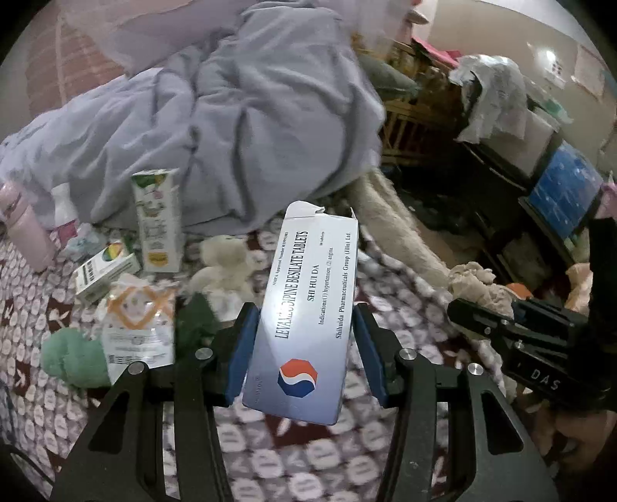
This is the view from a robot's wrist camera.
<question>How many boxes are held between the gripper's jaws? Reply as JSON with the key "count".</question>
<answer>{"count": 1}</answer>
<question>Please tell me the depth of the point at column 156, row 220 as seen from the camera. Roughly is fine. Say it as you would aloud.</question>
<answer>two hundred eighteen millimetres</answer>
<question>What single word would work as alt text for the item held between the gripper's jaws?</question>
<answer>Box</answer>
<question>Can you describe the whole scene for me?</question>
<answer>A black gripper with blue pads holds a pale medicine box above a bed with a patterned cover. Small cartons, bottles, a clear packet and soft toys lie on the bed in front of a rumpled grey-blue blanket. The room behind is cluttered, with a bag and other items piled up on the right.</answer>
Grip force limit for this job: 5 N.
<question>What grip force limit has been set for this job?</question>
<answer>The grip force limit is set to 5 N.</answer>
